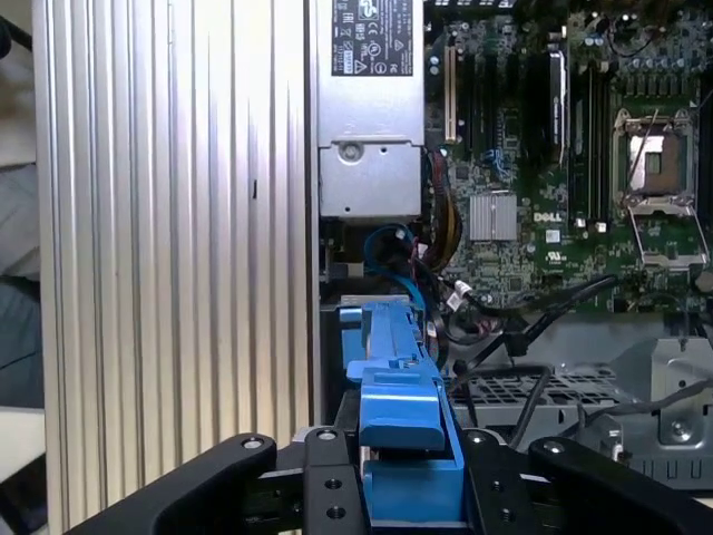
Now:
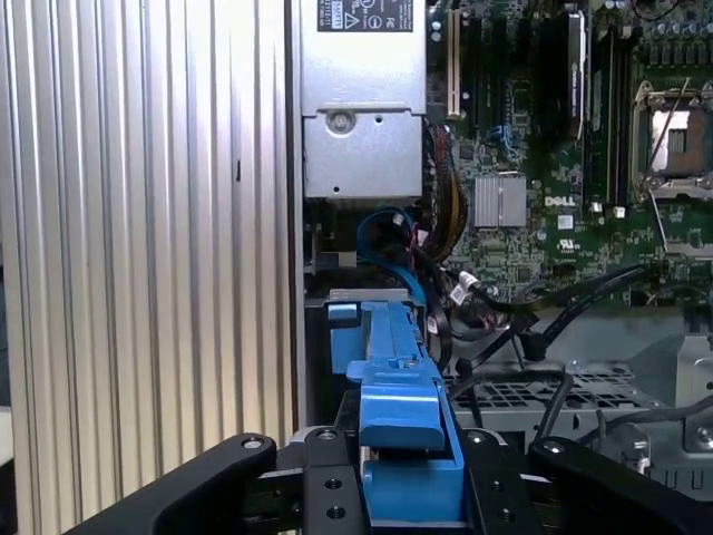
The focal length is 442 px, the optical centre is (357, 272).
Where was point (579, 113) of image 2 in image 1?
[560, 140]
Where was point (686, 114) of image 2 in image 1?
[661, 138]
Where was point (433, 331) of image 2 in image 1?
[432, 335]
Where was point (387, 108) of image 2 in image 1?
[390, 140]
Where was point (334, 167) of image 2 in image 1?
[346, 190]
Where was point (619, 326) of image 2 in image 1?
[604, 331]
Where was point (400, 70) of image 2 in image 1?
[402, 108]
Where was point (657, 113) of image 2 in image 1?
[634, 138]
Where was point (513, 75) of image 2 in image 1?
[503, 104]
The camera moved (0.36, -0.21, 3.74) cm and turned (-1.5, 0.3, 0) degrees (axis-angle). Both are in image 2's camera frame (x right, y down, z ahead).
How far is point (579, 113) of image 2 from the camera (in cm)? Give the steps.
Match in image 1: (560, 140)
Lens distortion: small
With the camera's turn undone = (560, 140) rotated by (1.5, -0.3, 0) degrees = (559, 128)
Disparity in x = 559 - 579 = -20 px
Pixels from centre = 559 - 357 = 202 px
Depth = (focal length * move right - pixels from centre * move ahead) / disparity = (442 * 0.36 - 202 * 3.74) / (-20) = (159.12 - 755.48) / (-20) = -596.36 / (-20) = 29.8 cm
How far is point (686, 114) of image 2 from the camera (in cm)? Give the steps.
Match in image 1: (661, 138)
Lens distortion: small
With the camera's turn undone = (661, 138) rotated by (1.5, -0.3, 0) degrees = (660, 126)
Disparity in x = 660 - 686 = -26 px
Pixels from centre = 660 - 357 = 303 px
Depth = (focal length * move right - pixels from centre * move ahead) / disparity = (442 * 0.36 - 303 * 3.74) / (-26) = (159.12 - 1133.22) / (-26) = -974.1 / (-26) = 37.5 cm
